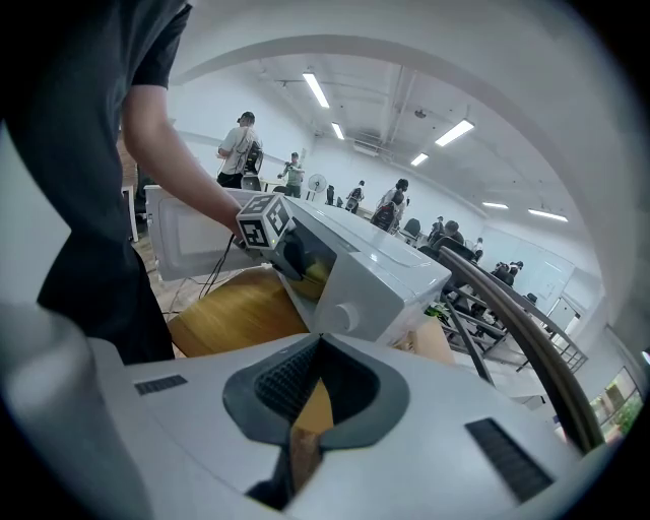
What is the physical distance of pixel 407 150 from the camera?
15.056ft

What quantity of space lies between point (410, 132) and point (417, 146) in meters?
0.855

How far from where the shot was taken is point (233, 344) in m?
0.267

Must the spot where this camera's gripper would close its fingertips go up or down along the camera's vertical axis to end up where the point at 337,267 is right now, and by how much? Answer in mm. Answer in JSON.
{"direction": "up", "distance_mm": 35}

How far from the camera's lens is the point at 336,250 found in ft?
0.869

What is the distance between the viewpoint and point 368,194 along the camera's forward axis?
5414 millimetres

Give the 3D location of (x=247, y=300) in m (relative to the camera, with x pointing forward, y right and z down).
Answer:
(0.383, -0.215, 0.117)

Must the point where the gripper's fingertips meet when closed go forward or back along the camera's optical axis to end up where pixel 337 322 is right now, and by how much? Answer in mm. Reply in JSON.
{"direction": "forward", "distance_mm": 86}

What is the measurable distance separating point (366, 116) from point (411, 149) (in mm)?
2249

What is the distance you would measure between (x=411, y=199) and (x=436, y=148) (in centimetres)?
203.2

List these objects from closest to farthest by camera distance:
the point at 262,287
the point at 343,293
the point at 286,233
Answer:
the point at 343,293
the point at 286,233
the point at 262,287

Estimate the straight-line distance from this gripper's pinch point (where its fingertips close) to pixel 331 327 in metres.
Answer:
0.144

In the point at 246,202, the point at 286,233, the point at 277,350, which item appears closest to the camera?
the point at 277,350

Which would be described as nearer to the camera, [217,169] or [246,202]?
[246,202]

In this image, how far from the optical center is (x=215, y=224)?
1.135ft

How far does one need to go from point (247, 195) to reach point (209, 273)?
0.257 metres

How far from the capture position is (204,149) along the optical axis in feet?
6.967

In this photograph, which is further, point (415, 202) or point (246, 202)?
point (415, 202)

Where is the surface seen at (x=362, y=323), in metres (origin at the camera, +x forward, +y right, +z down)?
(0.179, 0.044, 0.082)

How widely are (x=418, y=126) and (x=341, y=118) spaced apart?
7.872ft

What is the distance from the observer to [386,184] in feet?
17.107

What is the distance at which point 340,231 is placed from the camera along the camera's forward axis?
0.937ft

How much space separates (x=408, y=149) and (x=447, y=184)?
6.587 feet

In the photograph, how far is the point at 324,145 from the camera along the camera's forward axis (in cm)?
518.8

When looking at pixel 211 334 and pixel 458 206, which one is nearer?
pixel 211 334

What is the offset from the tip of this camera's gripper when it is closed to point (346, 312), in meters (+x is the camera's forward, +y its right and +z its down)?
(0.077, 0.033, 0.016)

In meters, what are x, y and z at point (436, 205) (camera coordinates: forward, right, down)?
(5.099, 4.317, -2.029)
